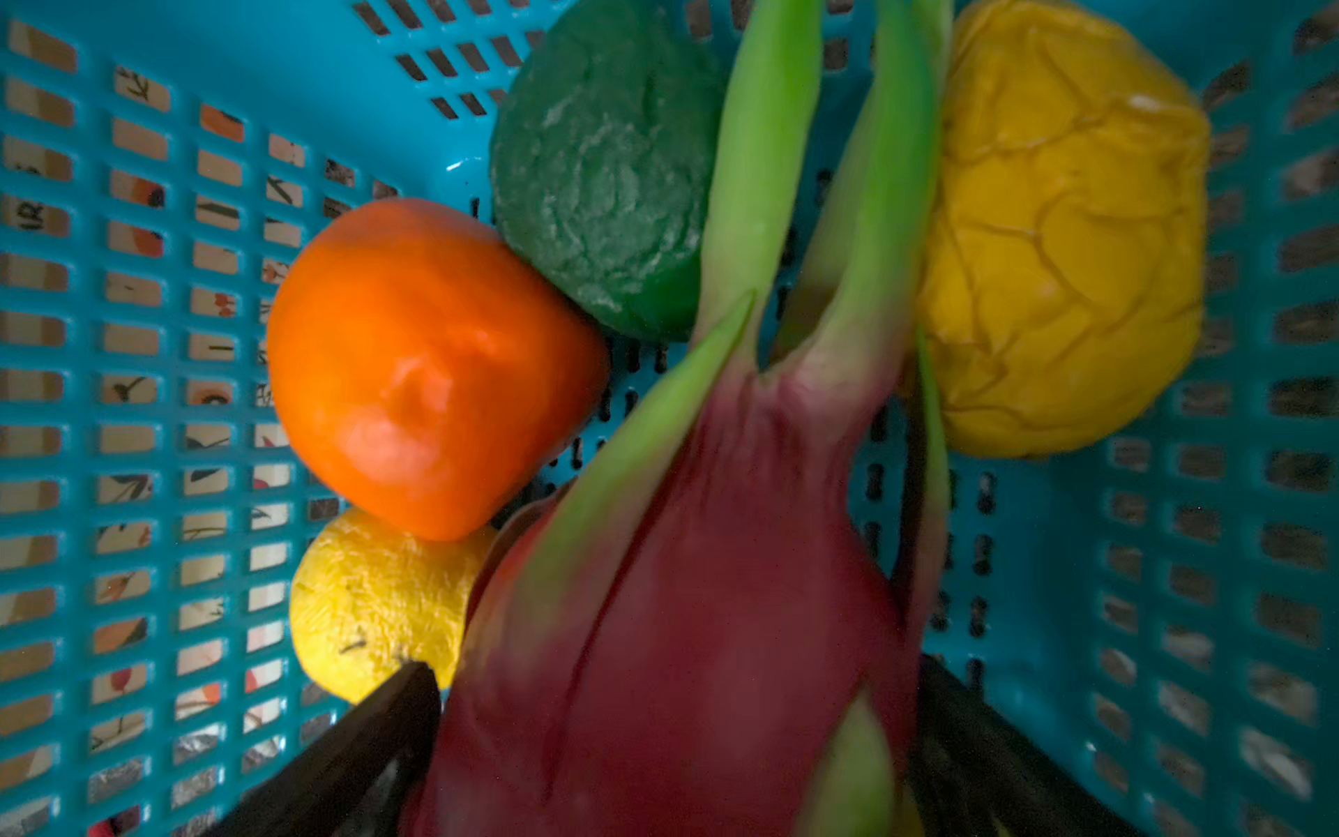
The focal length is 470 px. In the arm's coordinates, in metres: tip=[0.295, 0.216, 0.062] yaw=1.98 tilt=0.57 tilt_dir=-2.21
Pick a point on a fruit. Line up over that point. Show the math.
Fruit: at (439, 367)
Where the gripper would land: (664, 680)
Gap right in the image ≈ -0.042 m
Gap up in the image ≈ 0.060 m
Image right, in the arm's axes = (cos(yaw), sin(yaw)) = (cos(1.98), sin(1.98)) = (-0.398, 0.917)
Image up, in the arm's axes = (-sin(yaw), cos(yaw)) = (-0.917, -0.398)
Move = gap right × image right + gap up × image up = -0.042 × (-0.398, 0.917) + 0.060 × (-0.917, -0.398) = (-0.038, -0.062) m
New position = tip + move = (0.295, 0.216) + (-0.038, -0.062) = (0.257, 0.154) m
Distance to move = √((-0.038)² + (-0.062)²) = 0.073 m
Lined up to begin with (within 0.02 m)? 0.073 ≥ 0.02, so no
